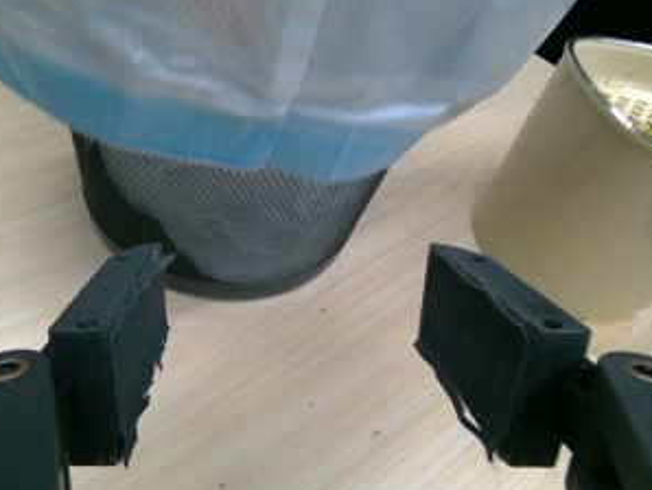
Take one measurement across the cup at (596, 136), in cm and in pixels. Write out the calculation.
Real size: about 18.9 cm
Edge pixels: (596, 38), (596, 318)
Size in pixels = 318 - 38 = 280 px
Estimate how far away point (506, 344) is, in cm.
7.7
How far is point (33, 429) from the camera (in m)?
0.056
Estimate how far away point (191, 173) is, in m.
0.232
